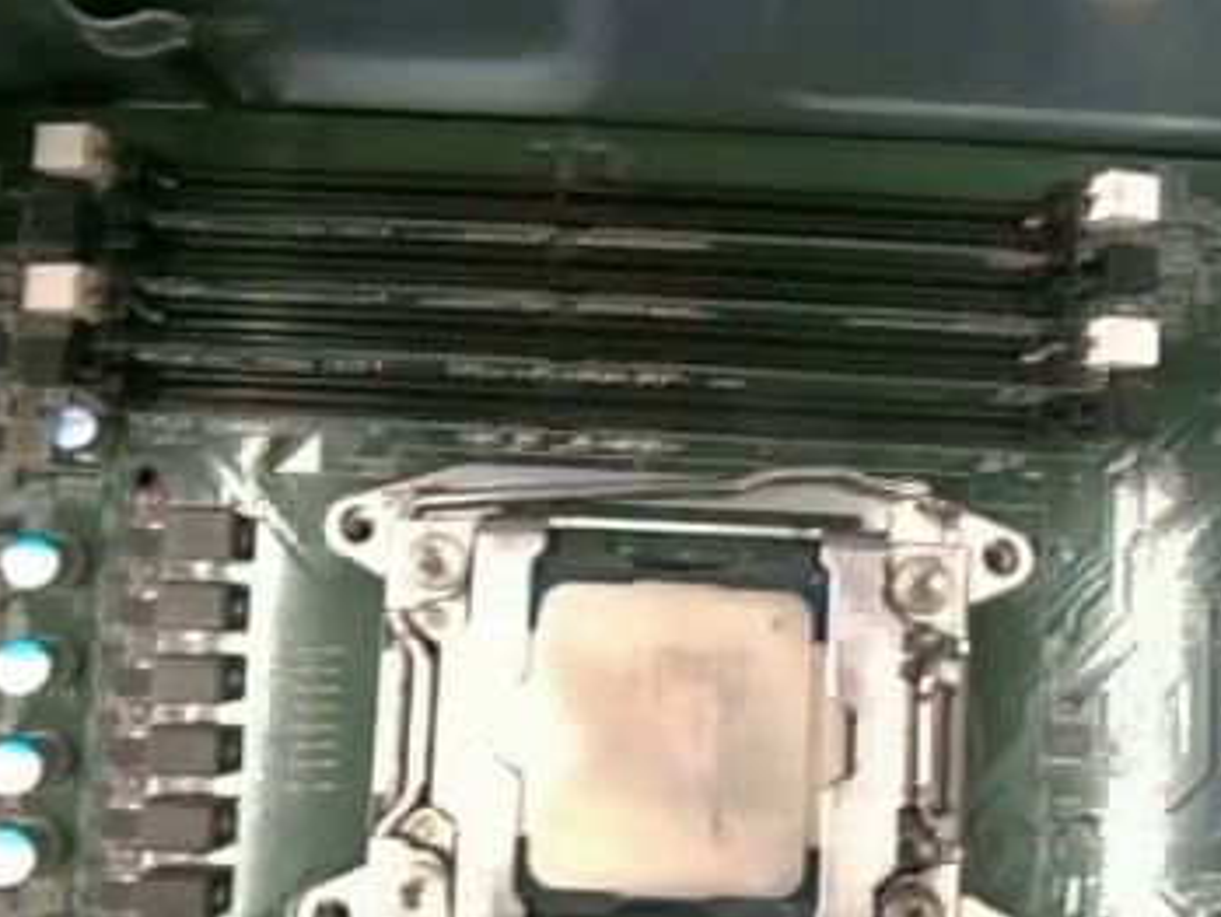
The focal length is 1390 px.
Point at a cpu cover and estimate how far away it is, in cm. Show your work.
Pixel: (946, 715)
Edge pixels: (380, 728), (964, 743)
Span in pixels = sqrt((964 - 380)^2 + (743 - 728)^2) = 584 px
Physical span ≈ 8.2 cm
Depth = focal length * physical span / span in pixels = 1390 * 8.2 / 584 = 19.5 cm
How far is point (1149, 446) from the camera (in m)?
0.205
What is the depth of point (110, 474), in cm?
20.4
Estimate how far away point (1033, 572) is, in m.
0.204
